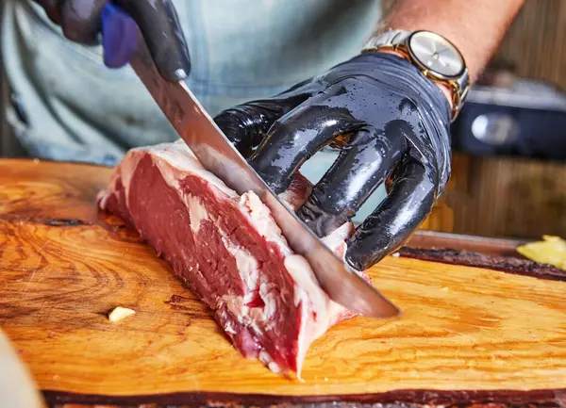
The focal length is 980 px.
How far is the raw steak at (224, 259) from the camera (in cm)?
58.9
